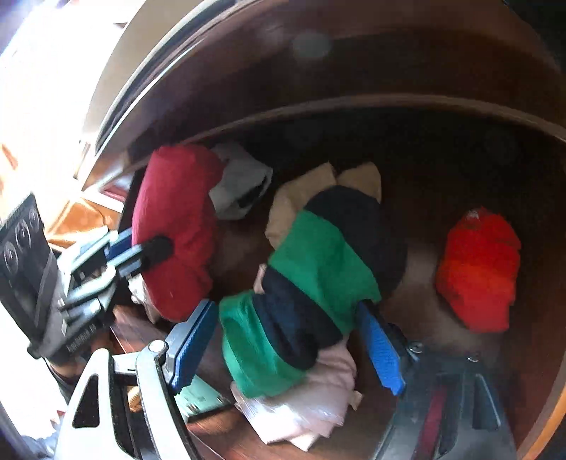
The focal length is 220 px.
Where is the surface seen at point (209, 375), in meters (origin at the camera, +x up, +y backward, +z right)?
(-0.125, -0.172, -0.075)

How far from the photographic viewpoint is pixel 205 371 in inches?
6.95

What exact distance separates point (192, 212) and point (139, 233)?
0.162ft

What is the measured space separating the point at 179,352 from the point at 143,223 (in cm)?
11.8

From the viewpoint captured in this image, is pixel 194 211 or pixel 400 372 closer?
pixel 400 372

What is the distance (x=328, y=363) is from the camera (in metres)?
0.121

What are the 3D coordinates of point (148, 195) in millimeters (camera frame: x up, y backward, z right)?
(38, -140, -108)

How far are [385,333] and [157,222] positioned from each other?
170mm

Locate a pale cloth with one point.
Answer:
(318, 400)

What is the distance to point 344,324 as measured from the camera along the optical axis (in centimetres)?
11.9

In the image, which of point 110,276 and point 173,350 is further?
point 110,276

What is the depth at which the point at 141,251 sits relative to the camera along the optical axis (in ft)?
0.474

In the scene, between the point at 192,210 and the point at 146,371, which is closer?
the point at 146,371

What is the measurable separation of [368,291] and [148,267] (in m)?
0.165

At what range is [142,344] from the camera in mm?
209

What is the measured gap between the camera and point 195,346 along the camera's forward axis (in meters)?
0.084

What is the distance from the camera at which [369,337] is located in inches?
3.82

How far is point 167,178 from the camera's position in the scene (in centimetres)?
14.0
